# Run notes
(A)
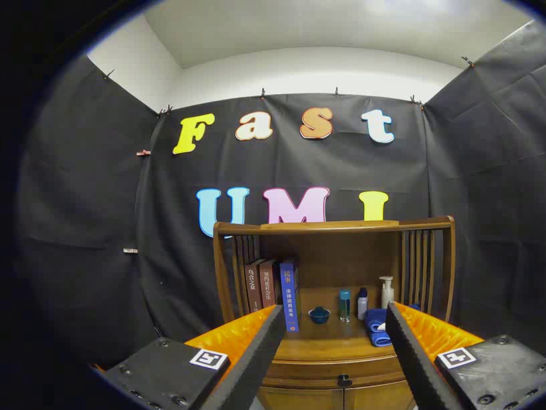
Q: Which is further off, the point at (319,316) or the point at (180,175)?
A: the point at (180,175)
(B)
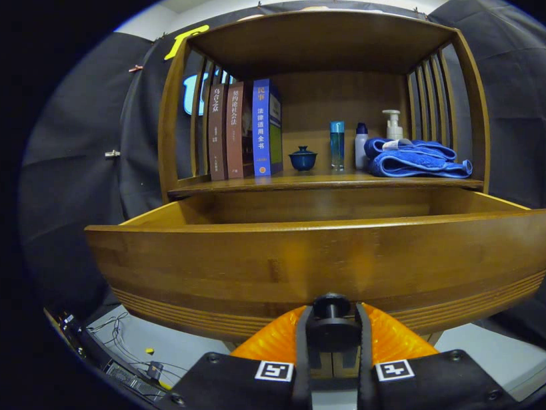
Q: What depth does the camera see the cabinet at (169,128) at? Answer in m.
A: 0.338 metres
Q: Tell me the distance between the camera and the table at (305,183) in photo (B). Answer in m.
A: 0.293 metres
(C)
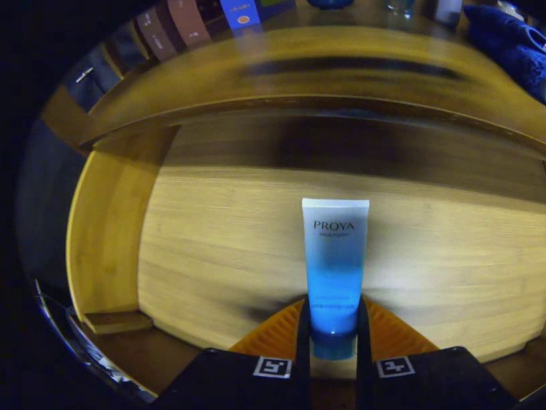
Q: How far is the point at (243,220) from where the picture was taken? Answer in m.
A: 0.190 metres
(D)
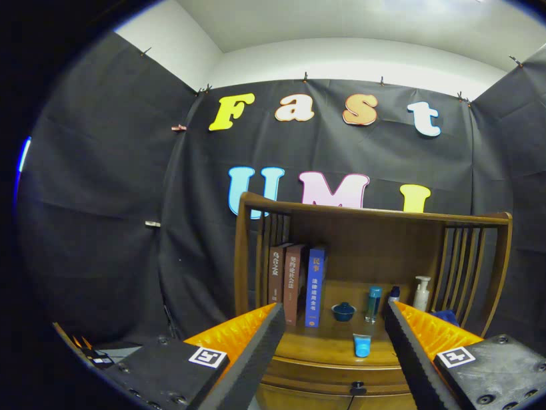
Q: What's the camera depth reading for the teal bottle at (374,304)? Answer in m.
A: 0.529 metres
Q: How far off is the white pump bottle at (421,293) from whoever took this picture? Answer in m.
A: 0.478 metres
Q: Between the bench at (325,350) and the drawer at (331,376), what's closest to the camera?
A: the drawer
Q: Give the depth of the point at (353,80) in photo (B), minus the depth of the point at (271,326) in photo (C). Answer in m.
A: 0.443 metres
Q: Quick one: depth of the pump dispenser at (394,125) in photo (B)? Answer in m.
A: 0.459 metres
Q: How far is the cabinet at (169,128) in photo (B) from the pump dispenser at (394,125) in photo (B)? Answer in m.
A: 0.510 metres
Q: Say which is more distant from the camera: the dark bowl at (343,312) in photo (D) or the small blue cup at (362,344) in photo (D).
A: the dark bowl
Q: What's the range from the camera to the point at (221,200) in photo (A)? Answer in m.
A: 1.234 metres
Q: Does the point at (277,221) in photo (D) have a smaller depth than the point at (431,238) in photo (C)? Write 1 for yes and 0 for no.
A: 0
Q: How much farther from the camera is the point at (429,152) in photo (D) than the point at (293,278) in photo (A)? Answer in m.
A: 0.367 metres
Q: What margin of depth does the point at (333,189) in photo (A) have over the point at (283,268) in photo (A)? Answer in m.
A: 0.548 metres
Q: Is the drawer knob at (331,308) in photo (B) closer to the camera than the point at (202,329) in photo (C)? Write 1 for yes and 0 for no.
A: 1
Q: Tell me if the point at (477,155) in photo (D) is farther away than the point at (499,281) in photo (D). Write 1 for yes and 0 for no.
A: 1
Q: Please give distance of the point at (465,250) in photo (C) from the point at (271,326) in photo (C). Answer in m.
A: 0.159 metres
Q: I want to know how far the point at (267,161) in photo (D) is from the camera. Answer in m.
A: 1.217 metres
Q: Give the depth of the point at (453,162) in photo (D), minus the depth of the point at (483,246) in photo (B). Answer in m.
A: 0.798 metres
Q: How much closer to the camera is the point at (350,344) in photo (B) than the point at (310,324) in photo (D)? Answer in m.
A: 0.427 metres
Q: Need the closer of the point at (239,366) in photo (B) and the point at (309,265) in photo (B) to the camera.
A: the point at (239,366) in photo (B)
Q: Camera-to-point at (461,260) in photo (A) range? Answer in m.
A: 0.755 metres
